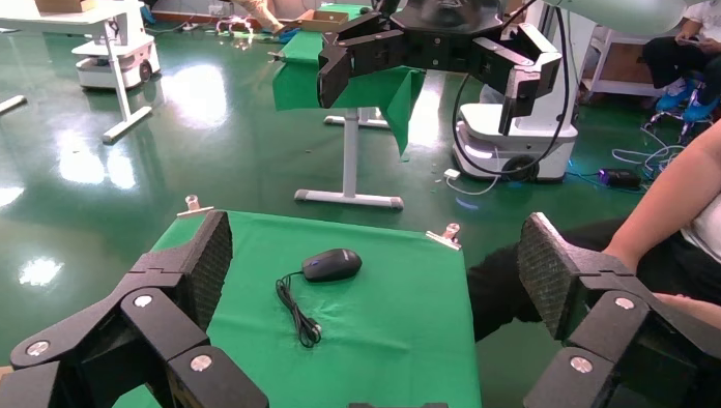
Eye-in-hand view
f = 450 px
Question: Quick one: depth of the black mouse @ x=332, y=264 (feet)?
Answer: Approx. 2.5 ft.

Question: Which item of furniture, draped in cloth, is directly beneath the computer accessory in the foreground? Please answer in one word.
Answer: Table

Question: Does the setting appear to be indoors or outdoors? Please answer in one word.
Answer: Indoors

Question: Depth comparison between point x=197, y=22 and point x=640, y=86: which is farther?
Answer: Point x=197, y=22.

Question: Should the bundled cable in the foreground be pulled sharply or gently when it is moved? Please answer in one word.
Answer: Gently

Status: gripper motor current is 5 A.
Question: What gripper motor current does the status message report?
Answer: The reported gripper motor current is 5 A.

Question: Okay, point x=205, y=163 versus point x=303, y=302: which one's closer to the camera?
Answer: Point x=303, y=302.

